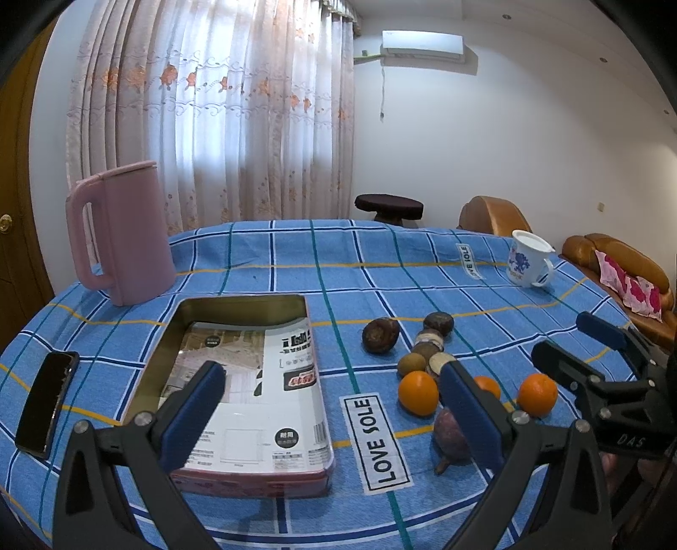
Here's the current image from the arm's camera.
**Question:** How distant is the open tin seen at (x=237, y=303) from the point at (x=333, y=91)?
**Answer:** 89.4 in.

**Question:** Depth of the open tin seen at (x=237, y=303) from the viewer?
**Answer:** 11.1 in.

**Question:** Which one is closer up, the point at (x=303, y=474) or the point at (x=321, y=137)?
**Answer:** The point at (x=303, y=474).

**Question:** which is nearer, the point at (x=301, y=87) or the point at (x=333, y=91)
**Answer:** The point at (x=301, y=87).

